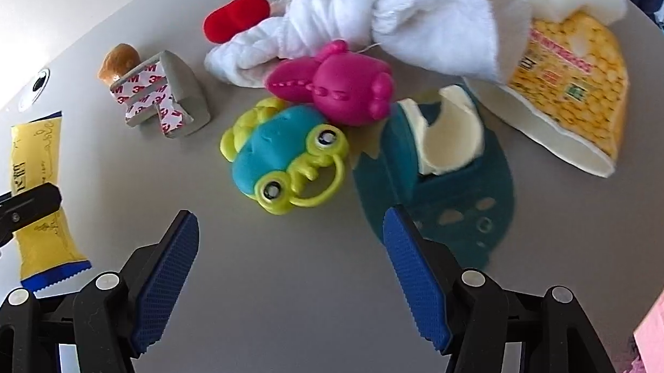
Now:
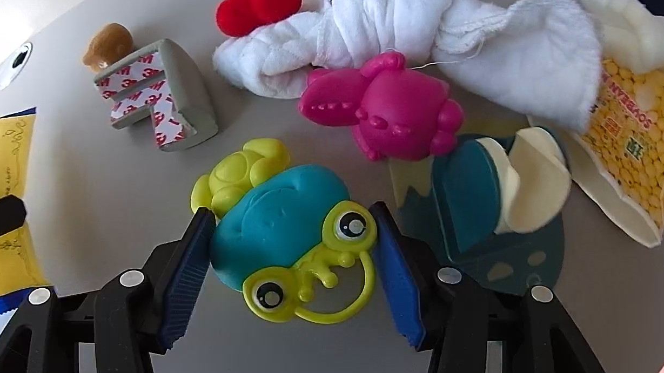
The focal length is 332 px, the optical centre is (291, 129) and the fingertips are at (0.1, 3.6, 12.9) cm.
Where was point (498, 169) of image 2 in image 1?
[410, 119]
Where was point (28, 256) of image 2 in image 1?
[64, 235]
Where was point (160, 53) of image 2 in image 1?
[161, 61]
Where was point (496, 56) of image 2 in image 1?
[424, 31]
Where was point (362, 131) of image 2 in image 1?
[316, 103]
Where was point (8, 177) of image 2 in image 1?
[43, 169]
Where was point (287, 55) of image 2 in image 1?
[256, 51]
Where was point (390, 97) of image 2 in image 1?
[331, 73]
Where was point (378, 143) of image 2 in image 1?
[326, 110]
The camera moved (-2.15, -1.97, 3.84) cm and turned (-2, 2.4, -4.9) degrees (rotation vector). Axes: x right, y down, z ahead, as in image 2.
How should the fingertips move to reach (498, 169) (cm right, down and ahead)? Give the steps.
In image 1: (410, 119)
Lens distortion: too large to triangulate
Depth by eye ≈ 8.6 cm
Right of the camera ≈ 6.3 cm
Down from the camera ≈ 1.2 cm
Offset = (right, down, depth) - fingertips = (6.3, 1.2, 8.6) - (0.1, 3.6, 12.9) = (6.2, -2.4, -4.3) cm
Is that point where the fingertips would close? no
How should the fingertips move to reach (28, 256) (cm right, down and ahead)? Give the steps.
In image 1: (64, 235)
Lens distortion: too large to triangulate
Depth by eye ≈ 12.2 cm
Right of the camera ≈ -13.6 cm
Down from the camera ≈ 6.6 cm
Offset = (right, down, depth) - fingertips = (-13.6, 6.6, 12.2) - (0.1, 3.6, 12.9) = (-13.7, 3.0, -0.7) cm
Is that point where the fingertips would close? no
